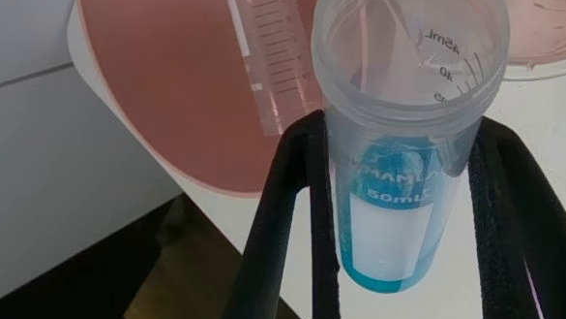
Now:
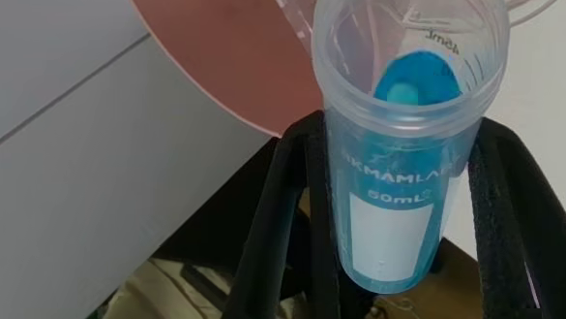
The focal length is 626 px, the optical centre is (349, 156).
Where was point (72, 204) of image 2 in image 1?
out of view
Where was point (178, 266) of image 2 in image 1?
out of view
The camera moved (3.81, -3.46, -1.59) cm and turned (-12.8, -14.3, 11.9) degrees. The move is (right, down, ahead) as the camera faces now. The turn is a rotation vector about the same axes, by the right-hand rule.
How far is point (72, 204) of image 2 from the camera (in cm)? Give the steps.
In image 1: out of view, so can't triangulate
Depth ≈ 51.4 cm
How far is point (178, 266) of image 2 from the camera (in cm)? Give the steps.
In image 1: out of view, so can't triangulate
Depth ≈ 109.1 cm
